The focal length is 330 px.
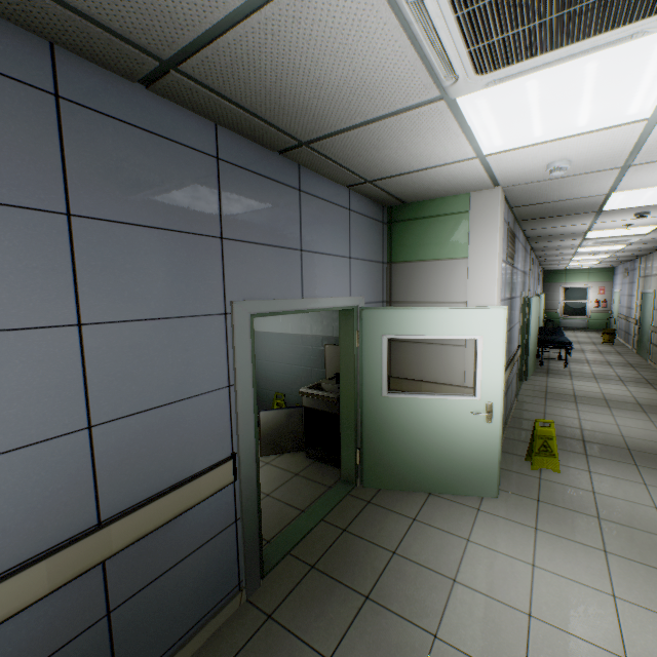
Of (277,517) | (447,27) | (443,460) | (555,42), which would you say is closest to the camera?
(447,27)

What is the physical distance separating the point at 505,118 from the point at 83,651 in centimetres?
367

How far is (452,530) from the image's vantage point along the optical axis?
3088mm

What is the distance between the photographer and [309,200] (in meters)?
2.84

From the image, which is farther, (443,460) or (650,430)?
(650,430)

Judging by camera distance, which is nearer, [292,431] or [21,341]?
[21,341]

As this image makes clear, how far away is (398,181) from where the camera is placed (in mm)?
3154

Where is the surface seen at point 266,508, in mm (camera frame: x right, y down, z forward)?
(-650, 1886, 3439)

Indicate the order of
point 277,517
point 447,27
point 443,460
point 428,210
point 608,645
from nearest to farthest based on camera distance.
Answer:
point 447,27 → point 608,645 → point 277,517 → point 443,460 → point 428,210

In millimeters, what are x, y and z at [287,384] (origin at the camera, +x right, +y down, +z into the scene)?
(-655, 903, 5305)

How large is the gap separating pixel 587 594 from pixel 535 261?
34.6 ft

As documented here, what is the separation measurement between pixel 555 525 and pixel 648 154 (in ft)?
10.9

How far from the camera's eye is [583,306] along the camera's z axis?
1747 centimetres

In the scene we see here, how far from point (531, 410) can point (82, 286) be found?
697cm

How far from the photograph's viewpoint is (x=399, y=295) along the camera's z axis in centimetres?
415

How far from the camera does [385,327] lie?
3.50 m

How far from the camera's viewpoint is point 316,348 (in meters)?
4.91

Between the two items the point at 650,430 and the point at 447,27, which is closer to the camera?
the point at 447,27

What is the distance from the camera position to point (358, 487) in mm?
3795

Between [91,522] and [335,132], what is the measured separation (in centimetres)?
262

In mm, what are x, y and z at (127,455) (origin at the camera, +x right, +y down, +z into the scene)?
(-1040, 657, 1702)

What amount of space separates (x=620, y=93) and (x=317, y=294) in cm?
230

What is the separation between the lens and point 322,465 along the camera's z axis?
14.0 feet
